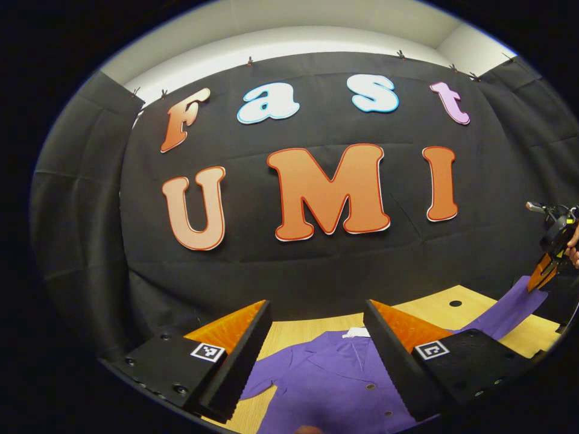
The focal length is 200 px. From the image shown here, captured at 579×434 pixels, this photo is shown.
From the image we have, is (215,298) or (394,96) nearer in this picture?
(394,96)

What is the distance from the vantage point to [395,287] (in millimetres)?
673

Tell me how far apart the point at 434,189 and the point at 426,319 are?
575mm

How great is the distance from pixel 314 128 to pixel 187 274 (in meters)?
0.88

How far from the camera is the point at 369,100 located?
22.63 inches

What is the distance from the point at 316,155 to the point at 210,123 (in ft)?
1.61

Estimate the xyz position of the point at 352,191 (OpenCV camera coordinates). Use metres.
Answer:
(0.208, -0.096, 0.613)

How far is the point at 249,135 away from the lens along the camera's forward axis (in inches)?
26.05

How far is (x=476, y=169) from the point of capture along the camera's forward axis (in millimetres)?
523

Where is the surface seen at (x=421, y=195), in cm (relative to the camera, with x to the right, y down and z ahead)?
(47.7, -9.4, 58.3)

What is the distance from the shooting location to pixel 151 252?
79.1cm

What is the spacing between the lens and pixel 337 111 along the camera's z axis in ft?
1.98

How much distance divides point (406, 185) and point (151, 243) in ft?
3.82

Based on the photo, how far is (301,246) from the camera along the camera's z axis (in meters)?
0.68

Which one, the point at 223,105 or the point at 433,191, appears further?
the point at 223,105

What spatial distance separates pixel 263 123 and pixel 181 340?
0.75 meters

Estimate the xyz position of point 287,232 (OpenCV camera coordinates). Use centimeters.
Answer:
(-0.6, 6.0, 66.8)

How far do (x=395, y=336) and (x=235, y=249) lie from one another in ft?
2.30

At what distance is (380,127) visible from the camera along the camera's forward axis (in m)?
0.58

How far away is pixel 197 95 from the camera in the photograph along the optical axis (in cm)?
70.8
